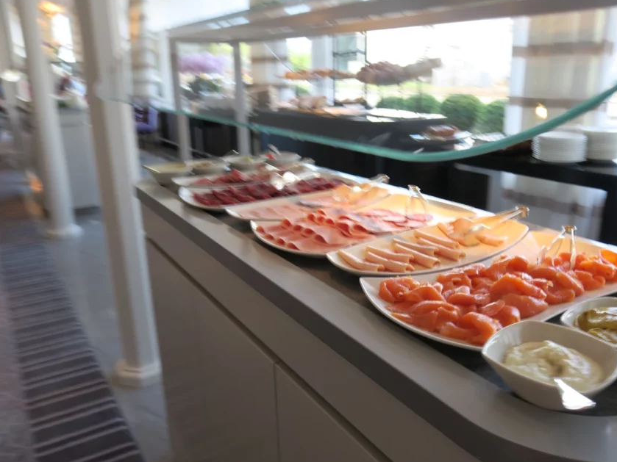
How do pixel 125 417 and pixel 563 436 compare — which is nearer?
pixel 563 436

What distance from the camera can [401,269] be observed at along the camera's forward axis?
88 centimetres

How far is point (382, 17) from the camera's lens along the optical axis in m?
0.85

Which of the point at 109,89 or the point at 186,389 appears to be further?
the point at 109,89

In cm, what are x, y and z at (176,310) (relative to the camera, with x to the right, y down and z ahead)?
(-34, 21, 143)

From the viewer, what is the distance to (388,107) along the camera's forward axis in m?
0.85

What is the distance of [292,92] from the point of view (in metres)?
1.14

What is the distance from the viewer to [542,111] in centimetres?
54

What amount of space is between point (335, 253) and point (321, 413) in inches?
10.9

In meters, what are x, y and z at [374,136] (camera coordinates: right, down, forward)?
(0.10, -0.15, 0.83)

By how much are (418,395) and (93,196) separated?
4.65 metres

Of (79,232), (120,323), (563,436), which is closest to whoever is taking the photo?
(563,436)

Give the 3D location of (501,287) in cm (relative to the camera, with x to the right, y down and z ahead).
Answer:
(27, 8, 75)

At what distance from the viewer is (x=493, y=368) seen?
1.96 feet

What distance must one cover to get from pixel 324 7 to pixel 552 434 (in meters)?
0.78

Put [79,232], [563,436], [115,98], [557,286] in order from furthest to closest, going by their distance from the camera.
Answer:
1. [79,232]
2. [115,98]
3. [557,286]
4. [563,436]

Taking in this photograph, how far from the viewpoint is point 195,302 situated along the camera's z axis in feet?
4.16

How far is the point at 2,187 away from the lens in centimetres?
595

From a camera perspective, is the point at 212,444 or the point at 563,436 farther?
the point at 212,444

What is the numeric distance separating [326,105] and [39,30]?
11.4 ft

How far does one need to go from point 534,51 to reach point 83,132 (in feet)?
15.4

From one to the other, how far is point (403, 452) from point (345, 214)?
1.99 feet

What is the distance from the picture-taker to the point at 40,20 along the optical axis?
12.5 ft
